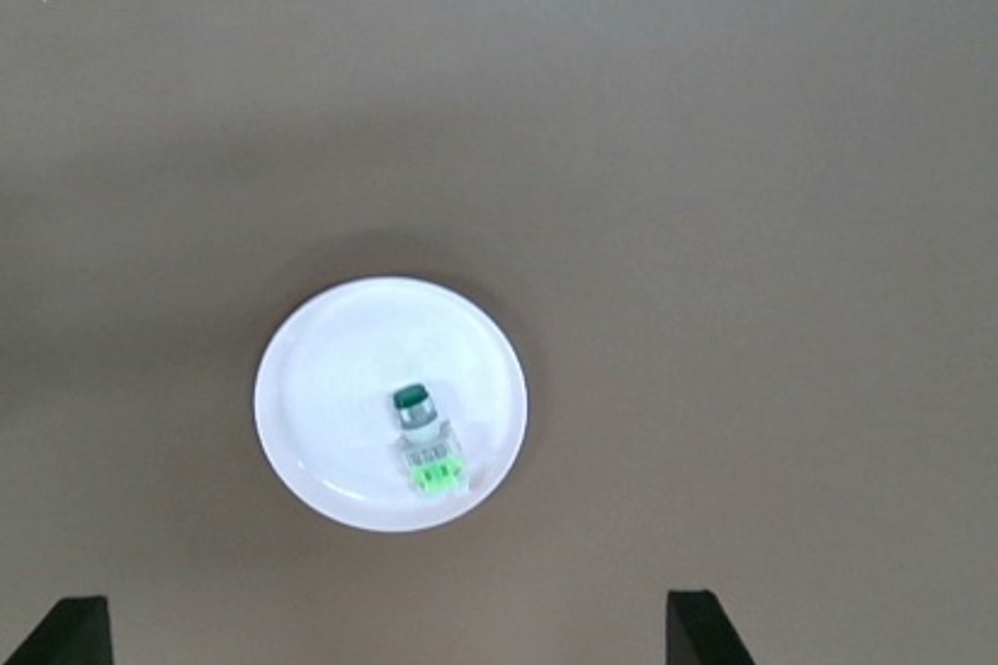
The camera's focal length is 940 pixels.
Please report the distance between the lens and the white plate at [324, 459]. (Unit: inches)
26.0 inches.
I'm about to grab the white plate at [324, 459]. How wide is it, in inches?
7.4 inches.
